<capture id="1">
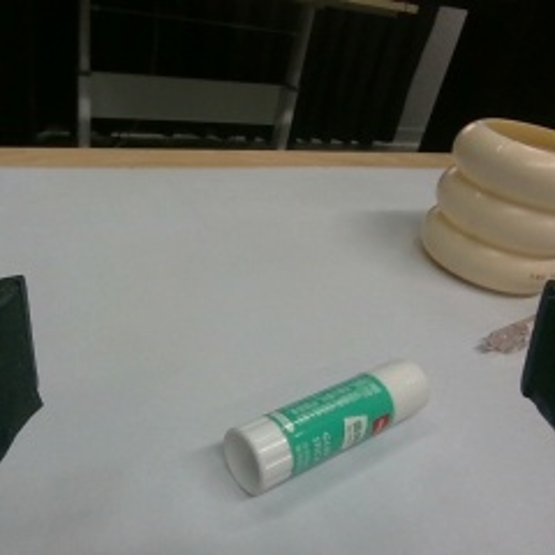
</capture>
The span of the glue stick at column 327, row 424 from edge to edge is 2.4 cm.
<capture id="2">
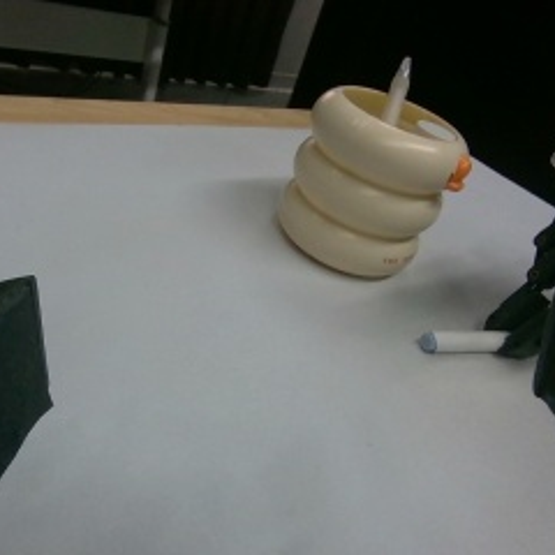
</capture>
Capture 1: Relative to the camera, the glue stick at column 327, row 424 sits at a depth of 19.3 cm.
